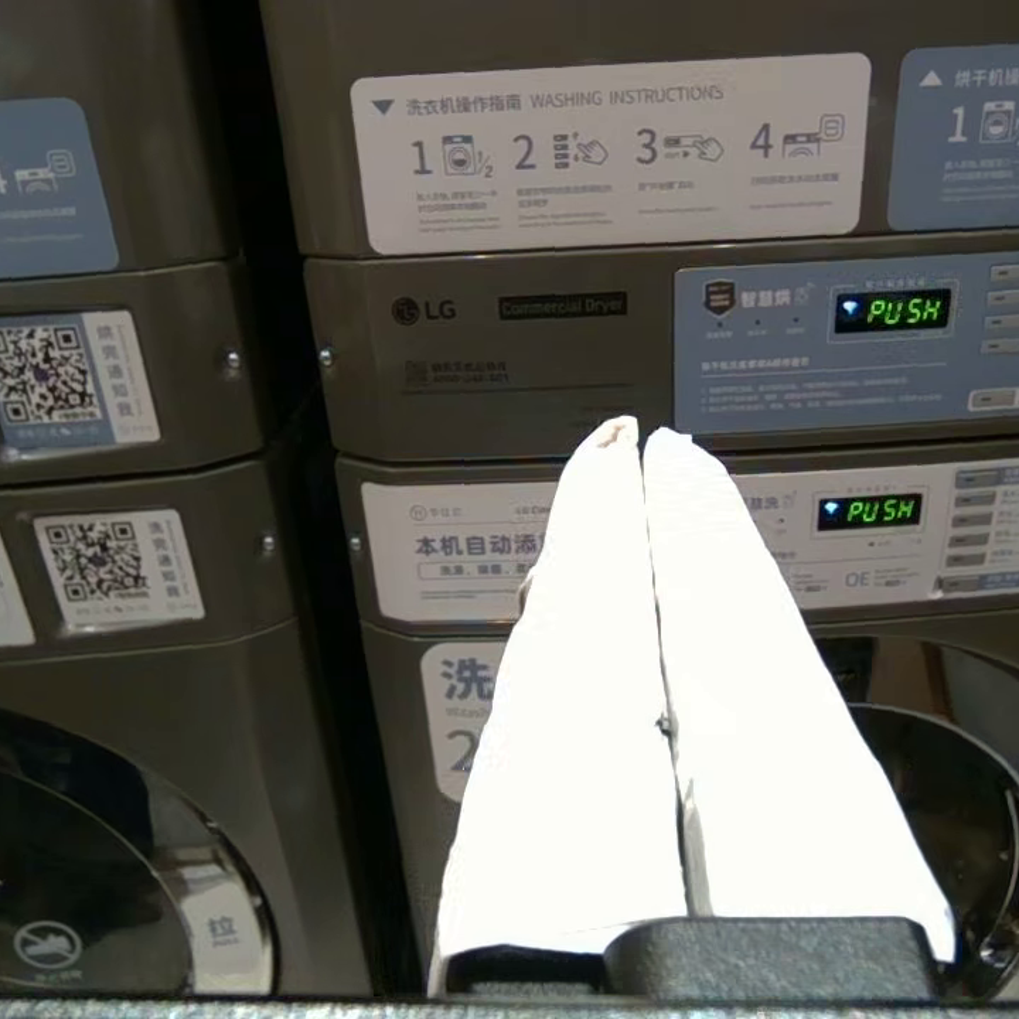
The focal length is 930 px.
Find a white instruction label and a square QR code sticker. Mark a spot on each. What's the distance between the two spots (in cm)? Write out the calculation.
White instruction label: pixel (689, 150), depth: about 51.7 cm
Square QR code sticker: pixel (118, 554), depth: about 63.2 cm
Offset across the image: about 43.9 cm
Depth offset = 63.2 - 51.7 = 11.5 cm
Straight-line distance = sqrt(offset across the image^2 + depth offset^2) = sqrt(43.9^2 + 11.5^2) = 45.4 cm
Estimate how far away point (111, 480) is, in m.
0.61
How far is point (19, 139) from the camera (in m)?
0.52
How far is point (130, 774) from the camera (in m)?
0.72
